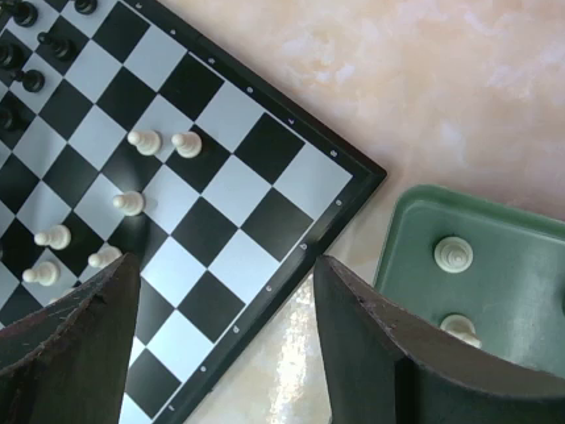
1. Estimate the distance from the camera to the board at pixel (214, 232). Measure in mm.
307 millimetres
2. Report the depth value at the green tray at pixel (518, 273). Measure in mm.
287 millimetres
3. For the spot at (220, 123) and the spot at (92, 343), how much farther from the camera is the first (mm)?
213 millimetres
4. what is distance of the spot at (339, 98) to the camera
Measure in mm.
311 millimetres
5. Report the point-to-point distance between the board at pixel (214, 232) and the spot at (92, 343). Measure in mm.
212 millimetres
6. Tell me how far into the scene the spot at (543, 42) sits, measured from the camera. Measure in mm.
289 millimetres
